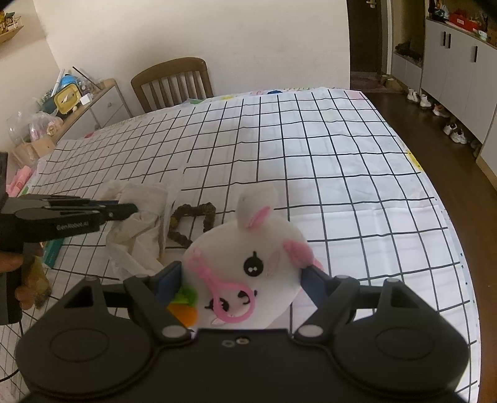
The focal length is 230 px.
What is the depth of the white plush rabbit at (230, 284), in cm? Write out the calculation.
Physical span: about 7.4 cm
Edges: (198, 318), (291, 223)
Span in the image = sqrt((291 - 198)^2 + (318 - 223)^2) = 133 px
Depth = focal length * physical span / span in the image = 230 * 7.4 / 133 = 12.8 cm
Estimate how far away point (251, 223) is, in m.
0.121
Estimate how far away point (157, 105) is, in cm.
111.8
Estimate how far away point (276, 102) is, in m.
0.436
